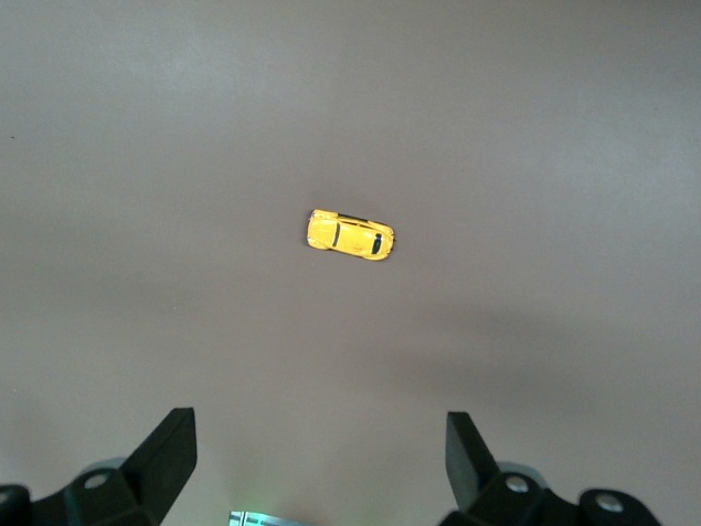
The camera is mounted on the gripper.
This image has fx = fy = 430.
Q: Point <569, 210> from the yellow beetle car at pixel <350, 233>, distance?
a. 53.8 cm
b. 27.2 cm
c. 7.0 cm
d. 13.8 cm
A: b. 27.2 cm
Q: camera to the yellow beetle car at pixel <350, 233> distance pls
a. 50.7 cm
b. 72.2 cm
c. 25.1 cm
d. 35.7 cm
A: a. 50.7 cm
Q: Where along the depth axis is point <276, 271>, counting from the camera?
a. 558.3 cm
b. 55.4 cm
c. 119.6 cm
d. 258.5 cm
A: b. 55.4 cm
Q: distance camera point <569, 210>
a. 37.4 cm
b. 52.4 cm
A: b. 52.4 cm
